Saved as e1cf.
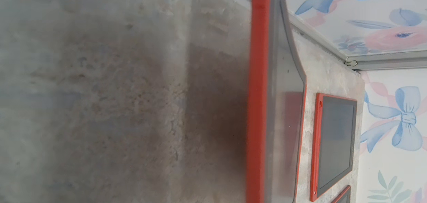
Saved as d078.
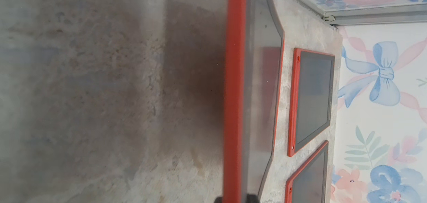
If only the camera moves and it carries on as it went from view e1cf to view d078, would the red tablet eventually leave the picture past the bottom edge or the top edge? The top edge
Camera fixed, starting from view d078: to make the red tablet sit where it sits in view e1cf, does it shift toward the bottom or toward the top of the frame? Toward the bottom
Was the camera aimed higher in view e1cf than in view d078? Yes
